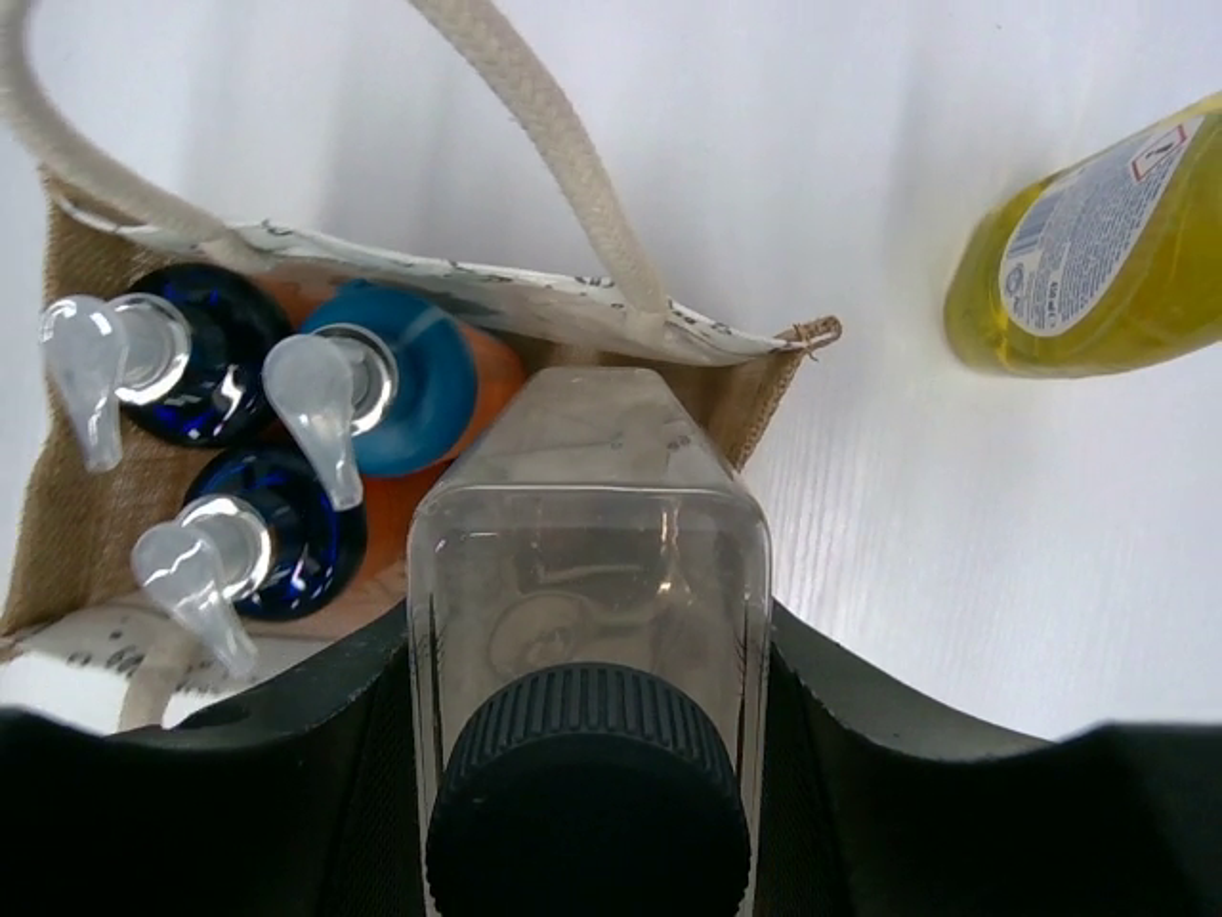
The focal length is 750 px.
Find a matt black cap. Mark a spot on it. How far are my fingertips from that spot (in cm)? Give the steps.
Where the fingertips would meet: pixel (592, 566), depth ≈ 14.9 cm
Matt black cap: pixel (587, 801), depth ≈ 8.3 cm
Ahead = object depth - fingertip depth = 8.3 - 14.9 = -6.6 cm
Right of the fingertips ≈ 0.1 cm
Down from the fingertips ≈ 1.7 cm
Distance = √(ahead² + right² + down²) = √((-6.6)² + 0.1² + 1.7²) = 6.8 cm
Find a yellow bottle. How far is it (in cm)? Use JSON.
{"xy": [1089, 276], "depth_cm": 24.2}
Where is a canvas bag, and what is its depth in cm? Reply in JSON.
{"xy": [117, 228], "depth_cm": 19.7}
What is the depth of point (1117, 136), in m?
0.336
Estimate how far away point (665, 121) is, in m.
0.341
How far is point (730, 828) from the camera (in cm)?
8.4
